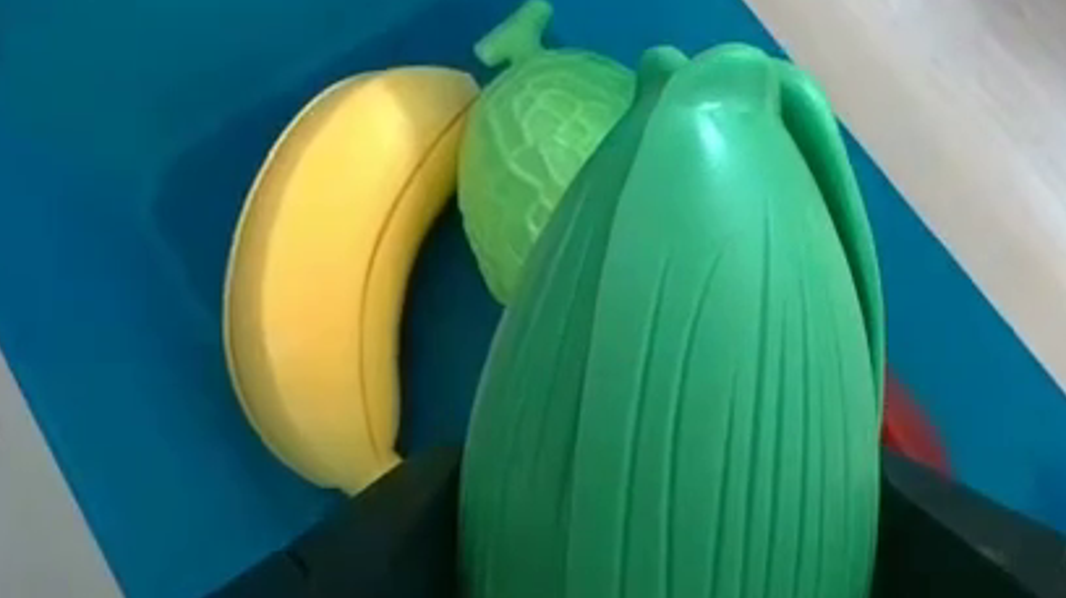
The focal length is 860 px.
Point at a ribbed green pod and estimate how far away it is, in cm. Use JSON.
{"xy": [675, 460], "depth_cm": 8.3}
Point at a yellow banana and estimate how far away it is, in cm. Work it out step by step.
Pixel: (354, 186)
Endpoints: (290, 465), (376, 73)
Size in the image = √((376 − 290)² + (465 − 73)²) = 401 px
Actual size ≈ 7.8 cm
Distance = focal length × actual size ÷ size in the image = 860 × 7.8 ÷ 401 = 16.7 cm
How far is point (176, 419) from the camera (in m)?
0.189
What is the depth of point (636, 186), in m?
0.088
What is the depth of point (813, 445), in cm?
8.6
